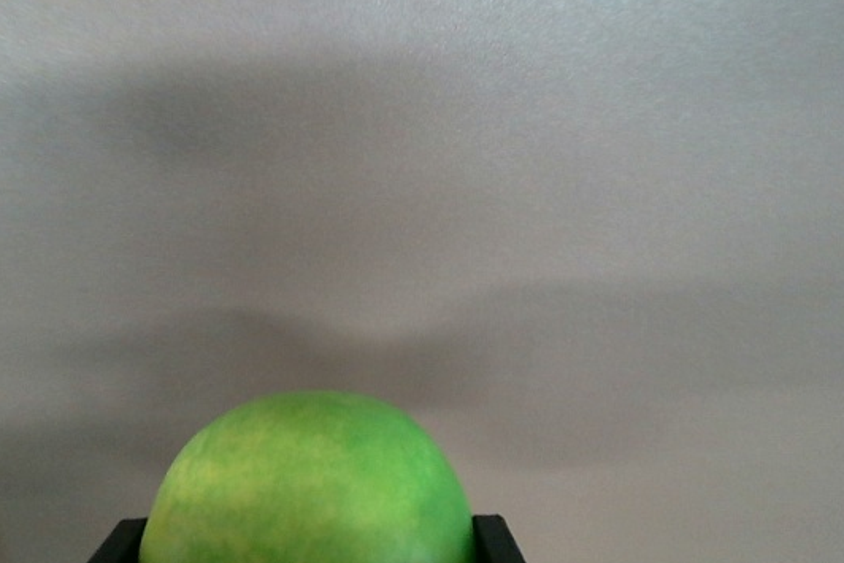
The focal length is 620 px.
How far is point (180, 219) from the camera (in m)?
0.221
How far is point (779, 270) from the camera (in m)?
0.214
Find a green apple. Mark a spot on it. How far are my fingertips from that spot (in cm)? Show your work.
Where the fingertips would meet: at (312, 533), depth ≈ 16.4 cm
Green apple: at (308, 562), depth ≈ 12.1 cm
Ahead = object depth - fingertip depth = 12.1 - 16.4 = -4.3 cm
Right of the fingertips ≈ 0.2 cm
Down from the fingertips ≈ -1.0 cm
Total distance = sqrt(ahead^2 + right^2 + down^2) = sqrt((-4.3)^2 + 0.2^2 + (-1.0)^2) = 4.4 cm
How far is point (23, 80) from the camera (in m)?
0.204
